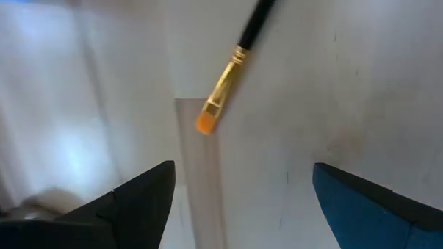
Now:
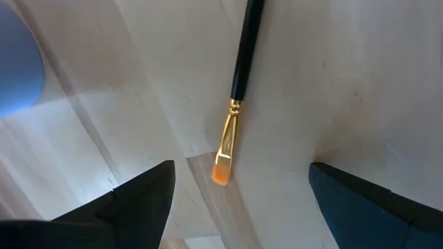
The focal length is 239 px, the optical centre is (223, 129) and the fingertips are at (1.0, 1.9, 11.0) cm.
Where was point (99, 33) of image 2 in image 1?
out of view
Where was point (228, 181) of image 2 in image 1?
[211, 131]
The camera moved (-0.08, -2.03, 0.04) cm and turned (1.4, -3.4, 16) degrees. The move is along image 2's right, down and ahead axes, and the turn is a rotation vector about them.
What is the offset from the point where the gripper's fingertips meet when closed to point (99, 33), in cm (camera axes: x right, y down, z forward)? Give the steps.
Match in image 1: out of view, so can't triangulate
Depth ≈ 9.9 cm
Right of the camera = (x - centre x) × depth / focal length = (99 - 223) × 9.9 / 239 = -5.1 cm
Down from the camera = (y - centre y) × depth / focal length = (33 - 129) × 9.9 / 239 = -4.0 cm
From the fingertips = (right, down, depth) - fingertips = (-5.1, -4.0, 9.9) - (1.0, 1.9, 11.0) = (-6.1, -5.9, -1.1) cm
Between the fingers? no
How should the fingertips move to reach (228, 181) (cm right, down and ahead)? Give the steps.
Match in image 1: (211, 131)
Lens distortion: small
Without the rotation = (211, 131) rotated by (-1.4, 3.4, -16) degrees = (227, 138)
Disparity in y = 138 - 181 = -43 px
Pixels from centre = 138 - 129 = 9 px
Depth = (focal length × move down - pixels from centre × move ahead) / disparity = (239 × (-2.03) - 9 × 0.04) / (-43) = (-485.17 - 0.36) / (-43) = -485.53 / (-43) = 11.3 cm
Right of the camera = (x - centre x) × depth / focal length = (228 - 223) × 11.3 / 239 = 0.2 cm
Down from the camera = (y - centre y) × depth / focal length = (181 - 129) × 11.3 / 239 = 2.5 cm
From the fingertips = (right, down, depth) - fingertips = (0.2, 2.5, 11.3) - (1.0, 1.9, 11.0) = (-0.8, 0.6, 0.3) cm
Between the fingers? yes
